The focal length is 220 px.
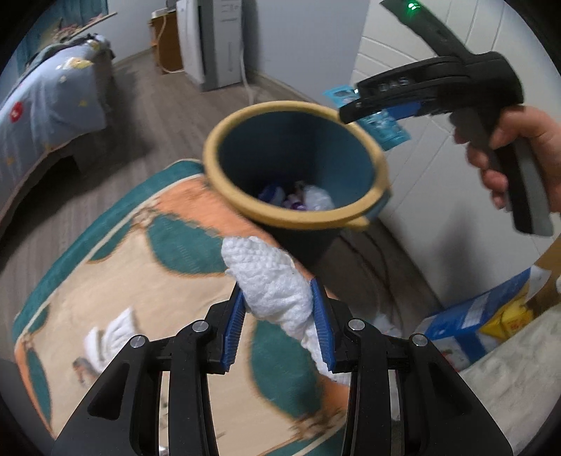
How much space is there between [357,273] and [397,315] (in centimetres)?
14.5

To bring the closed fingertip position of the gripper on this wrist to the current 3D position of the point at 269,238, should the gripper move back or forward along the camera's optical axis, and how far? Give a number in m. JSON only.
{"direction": "forward", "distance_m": 0.108}

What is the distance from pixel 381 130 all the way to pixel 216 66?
1.026 m

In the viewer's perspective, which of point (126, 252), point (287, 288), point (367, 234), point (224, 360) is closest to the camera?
point (224, 360)

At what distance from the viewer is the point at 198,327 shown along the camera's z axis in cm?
7.1

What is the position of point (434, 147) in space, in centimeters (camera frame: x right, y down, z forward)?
(29.0, -15.8, 31.1)

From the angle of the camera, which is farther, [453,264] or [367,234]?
[367,234]

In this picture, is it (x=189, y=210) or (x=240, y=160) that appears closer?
(x=189, y=210)

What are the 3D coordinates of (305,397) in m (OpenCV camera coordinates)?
(0.022, 0.149, 0.151)

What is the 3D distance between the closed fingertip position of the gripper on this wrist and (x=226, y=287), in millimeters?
91

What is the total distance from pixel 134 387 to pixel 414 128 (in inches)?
19.14

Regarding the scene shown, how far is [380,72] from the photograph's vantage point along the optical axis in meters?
0.318

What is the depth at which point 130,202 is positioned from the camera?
0.229 m

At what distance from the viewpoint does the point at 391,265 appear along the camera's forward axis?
486 mm

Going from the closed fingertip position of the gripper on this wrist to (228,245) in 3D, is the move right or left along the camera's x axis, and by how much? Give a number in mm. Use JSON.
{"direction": "left", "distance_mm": 30}

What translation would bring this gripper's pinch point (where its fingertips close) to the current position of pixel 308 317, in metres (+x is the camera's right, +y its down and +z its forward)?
(0.014, 0.010, -0.026)

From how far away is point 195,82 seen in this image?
2.937 feet

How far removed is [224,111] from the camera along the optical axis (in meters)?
0.776

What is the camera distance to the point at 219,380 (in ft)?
0.530

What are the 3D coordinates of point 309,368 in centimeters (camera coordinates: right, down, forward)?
(2.6, 12.4, 16.7)

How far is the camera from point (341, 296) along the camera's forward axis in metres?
0.443

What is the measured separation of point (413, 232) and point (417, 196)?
0.311 ft

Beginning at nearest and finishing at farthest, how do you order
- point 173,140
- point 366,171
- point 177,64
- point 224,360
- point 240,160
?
point 224,360, point 366,171, point 240,160, point 173,140, point 177,64

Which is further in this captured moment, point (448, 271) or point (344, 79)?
point (344, 79)

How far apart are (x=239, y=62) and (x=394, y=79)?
1092mm

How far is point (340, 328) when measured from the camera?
75 mm

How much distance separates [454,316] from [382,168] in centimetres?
31.3
